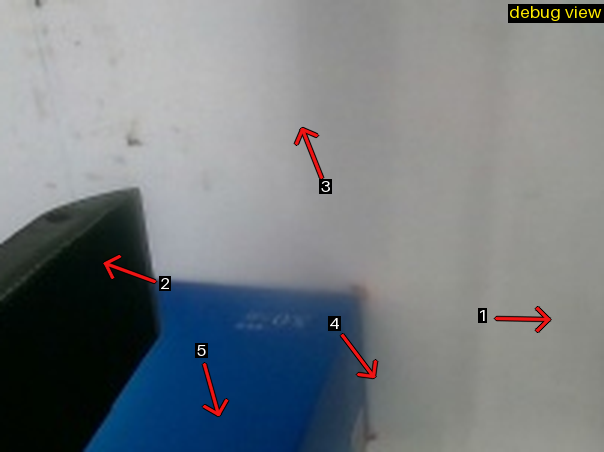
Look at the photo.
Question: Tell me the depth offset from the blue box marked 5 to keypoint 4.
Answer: 3.6 inches

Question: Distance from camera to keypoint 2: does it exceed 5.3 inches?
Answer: no

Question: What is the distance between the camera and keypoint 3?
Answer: 12.1 inches

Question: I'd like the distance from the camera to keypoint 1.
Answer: 12.2 inches

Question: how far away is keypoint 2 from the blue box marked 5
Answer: 7.3 inches

